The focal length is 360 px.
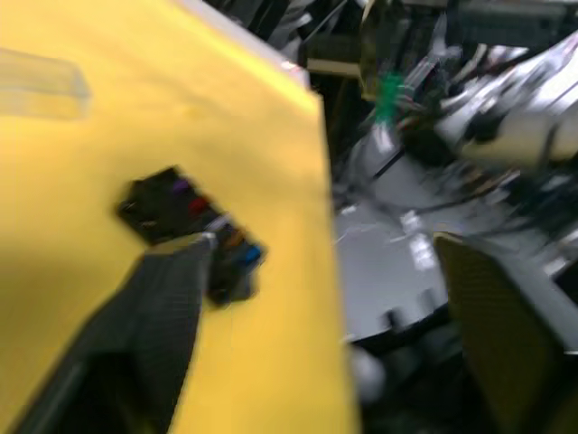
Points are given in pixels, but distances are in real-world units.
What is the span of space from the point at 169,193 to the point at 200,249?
13.8cm

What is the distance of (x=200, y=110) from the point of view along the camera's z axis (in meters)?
0.356

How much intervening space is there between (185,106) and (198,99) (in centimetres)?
2.7

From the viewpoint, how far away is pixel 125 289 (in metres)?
0.064

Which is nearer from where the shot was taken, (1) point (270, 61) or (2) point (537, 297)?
(2) point (537, 297)

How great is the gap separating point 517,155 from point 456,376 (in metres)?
0.212

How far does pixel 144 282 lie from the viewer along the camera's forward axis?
0.065 metres

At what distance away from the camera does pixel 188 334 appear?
79mm

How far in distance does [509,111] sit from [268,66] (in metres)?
0.355

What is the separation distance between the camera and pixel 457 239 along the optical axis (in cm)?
9.2

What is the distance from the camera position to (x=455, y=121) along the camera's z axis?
0.370 meters

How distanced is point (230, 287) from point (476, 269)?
0.516 ft

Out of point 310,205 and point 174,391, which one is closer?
point 174,391

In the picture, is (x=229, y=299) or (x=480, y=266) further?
(x=229, y=299)

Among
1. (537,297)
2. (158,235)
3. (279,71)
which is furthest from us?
(279,71)

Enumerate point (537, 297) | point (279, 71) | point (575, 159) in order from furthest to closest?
point (279, 71), point (575, 159), point (537, 297)

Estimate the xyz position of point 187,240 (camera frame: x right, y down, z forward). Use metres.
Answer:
(-0.026, 0.007, 0.091)

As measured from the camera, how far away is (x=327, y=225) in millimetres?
348

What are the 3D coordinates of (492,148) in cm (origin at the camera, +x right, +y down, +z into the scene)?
(20.4, -6.5, 35.2)

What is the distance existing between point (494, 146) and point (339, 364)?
262 mm

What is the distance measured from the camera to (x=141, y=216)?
0.216 metres

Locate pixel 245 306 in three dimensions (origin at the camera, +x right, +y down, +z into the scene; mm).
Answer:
(-28, 60, 233)

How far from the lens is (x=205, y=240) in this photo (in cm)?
9.8
